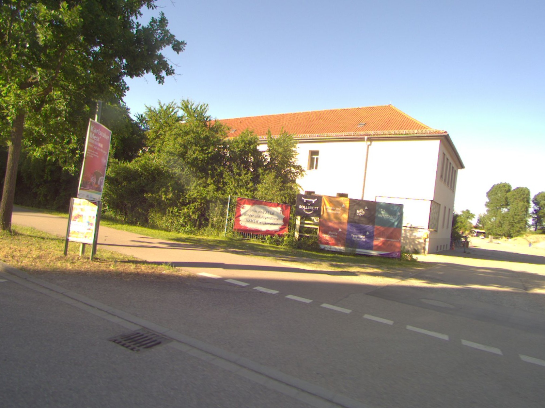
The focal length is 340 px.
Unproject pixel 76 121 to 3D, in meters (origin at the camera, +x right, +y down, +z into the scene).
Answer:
(-5.18, -2.10, 8.67)

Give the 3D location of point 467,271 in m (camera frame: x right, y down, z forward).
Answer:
(9.07, 3.03, 16.09)

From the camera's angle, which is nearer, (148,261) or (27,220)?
(148,261)

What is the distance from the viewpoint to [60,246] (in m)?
8.36

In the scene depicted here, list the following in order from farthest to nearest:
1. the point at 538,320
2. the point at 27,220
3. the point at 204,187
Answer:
the point at 204,187 → the point at 27,220 → the point at 538,320

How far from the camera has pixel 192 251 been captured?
10.3m

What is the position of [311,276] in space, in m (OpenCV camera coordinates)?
(1.01, 1.84, 8.86)

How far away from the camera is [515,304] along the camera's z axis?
342 inches

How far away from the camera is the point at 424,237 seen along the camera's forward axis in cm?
2439

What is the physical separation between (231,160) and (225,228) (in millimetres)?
6242

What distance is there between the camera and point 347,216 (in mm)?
16169

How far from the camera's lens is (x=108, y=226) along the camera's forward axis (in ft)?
46.9

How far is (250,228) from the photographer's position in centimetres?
1527

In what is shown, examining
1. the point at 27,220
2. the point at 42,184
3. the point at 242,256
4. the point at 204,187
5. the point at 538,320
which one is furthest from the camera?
the point at 42,184

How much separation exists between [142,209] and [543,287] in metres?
18.3

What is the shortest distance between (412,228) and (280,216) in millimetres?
13621

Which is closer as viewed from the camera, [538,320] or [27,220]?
[538,320]

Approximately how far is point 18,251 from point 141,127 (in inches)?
842

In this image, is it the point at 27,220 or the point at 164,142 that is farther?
the point at 164,142

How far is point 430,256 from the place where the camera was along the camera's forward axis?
24.0m

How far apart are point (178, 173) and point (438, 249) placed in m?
22.3

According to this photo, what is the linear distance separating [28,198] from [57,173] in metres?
5.96

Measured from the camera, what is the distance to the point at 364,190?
27.1m
